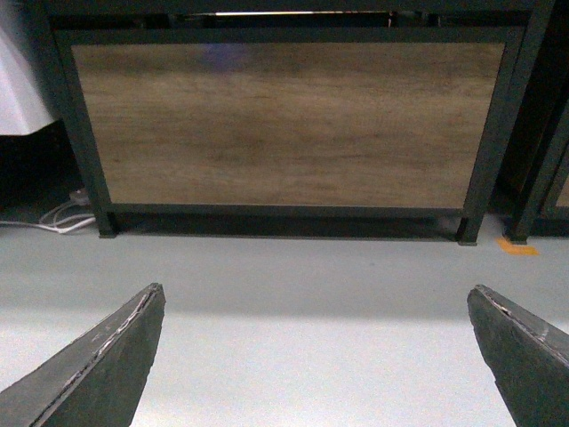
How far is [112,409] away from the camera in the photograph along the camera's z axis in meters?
0.076

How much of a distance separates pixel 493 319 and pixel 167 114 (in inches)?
34.79

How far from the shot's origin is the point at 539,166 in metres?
0.920

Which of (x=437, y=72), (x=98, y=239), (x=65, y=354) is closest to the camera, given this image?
(x=65, y=354)

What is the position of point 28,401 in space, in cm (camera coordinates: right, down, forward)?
(-4.4, 3.2, 6.0)

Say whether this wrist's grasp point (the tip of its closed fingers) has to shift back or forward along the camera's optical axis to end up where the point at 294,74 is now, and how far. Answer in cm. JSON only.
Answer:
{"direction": "forward", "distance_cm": 69.8}

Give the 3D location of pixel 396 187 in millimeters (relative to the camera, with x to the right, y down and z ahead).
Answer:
(294, -81, 935)

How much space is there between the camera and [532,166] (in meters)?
0.941

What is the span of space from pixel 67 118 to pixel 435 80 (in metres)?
0.886

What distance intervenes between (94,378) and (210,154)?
0.875 meters

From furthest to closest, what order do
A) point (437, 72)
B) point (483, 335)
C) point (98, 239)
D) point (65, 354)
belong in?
1. point (98, 239)
2. point (437, 72)
3. point (483, 335)
4. point (65, 354)

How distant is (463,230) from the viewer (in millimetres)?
1004

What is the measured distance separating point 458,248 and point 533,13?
0.575 metres

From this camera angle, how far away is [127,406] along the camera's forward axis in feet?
0.269

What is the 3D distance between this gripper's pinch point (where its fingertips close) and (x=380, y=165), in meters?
0.853

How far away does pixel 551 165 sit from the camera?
90.7 cm

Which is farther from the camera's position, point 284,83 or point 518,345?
point 284,83

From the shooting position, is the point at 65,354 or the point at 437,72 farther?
the point at 437,72

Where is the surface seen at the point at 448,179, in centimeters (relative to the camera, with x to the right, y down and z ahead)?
(42.6, -10.0, 91.7)

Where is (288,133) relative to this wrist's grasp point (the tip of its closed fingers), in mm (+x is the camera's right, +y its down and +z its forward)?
(1, -229, 770)

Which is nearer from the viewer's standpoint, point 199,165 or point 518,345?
point 518,345

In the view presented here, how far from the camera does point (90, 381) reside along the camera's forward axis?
0.224ft

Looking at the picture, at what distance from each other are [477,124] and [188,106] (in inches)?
27.22

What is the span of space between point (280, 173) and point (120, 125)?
417 mm

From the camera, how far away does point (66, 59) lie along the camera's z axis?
800 mm

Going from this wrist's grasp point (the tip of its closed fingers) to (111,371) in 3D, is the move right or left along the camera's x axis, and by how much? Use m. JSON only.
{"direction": "left", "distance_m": 0.045}

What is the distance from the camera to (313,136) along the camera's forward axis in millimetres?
871
